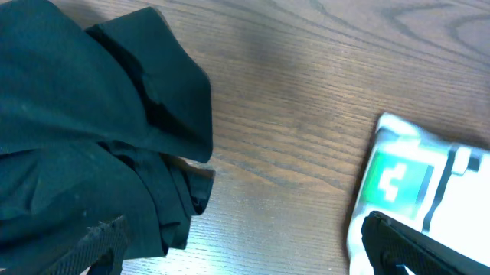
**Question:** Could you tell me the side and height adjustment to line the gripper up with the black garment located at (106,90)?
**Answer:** Left: 12.8 cm, then up: 1.2 cm

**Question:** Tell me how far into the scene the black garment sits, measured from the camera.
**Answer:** 22.5 cm

